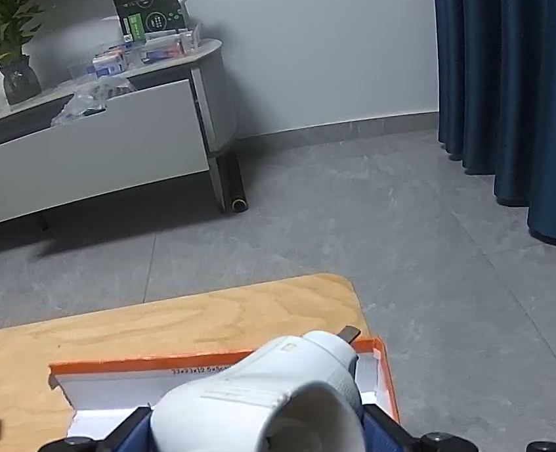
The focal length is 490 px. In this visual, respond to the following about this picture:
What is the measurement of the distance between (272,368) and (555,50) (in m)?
1.012

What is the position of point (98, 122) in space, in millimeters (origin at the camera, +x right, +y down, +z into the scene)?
(-408, -249, 1069)

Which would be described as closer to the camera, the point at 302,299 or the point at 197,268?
the point at 302,299

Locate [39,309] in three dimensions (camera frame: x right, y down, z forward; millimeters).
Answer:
(-594, 195, 1109)

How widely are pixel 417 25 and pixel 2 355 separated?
59.29 inches

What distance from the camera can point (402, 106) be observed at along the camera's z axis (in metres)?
1.628

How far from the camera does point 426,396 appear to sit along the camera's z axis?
74.2cm

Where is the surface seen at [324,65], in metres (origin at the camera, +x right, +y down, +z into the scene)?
(0.153, -0.526, 1.538)

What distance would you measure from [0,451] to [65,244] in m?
1.151

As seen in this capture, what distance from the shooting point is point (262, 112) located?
161.6cm

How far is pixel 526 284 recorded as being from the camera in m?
0.938

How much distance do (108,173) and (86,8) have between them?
2.056 ft

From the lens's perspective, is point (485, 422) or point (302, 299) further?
point (485, 422)

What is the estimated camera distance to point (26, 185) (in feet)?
3.671

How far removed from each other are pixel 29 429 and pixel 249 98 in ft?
4.579

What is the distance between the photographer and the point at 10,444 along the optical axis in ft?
0.998

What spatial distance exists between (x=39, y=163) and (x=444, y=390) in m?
1.017

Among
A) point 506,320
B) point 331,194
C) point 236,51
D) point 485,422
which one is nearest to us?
point 485,422

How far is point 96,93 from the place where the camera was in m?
1.092

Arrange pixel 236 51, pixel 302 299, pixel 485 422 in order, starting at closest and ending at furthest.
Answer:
1. pixel 302 299
2. pixel 485 422
3. pixel 236 51

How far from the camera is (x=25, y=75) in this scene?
1224 mm

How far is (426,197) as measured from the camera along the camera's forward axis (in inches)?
51.10

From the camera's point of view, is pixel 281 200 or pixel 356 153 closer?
pixel 281 200
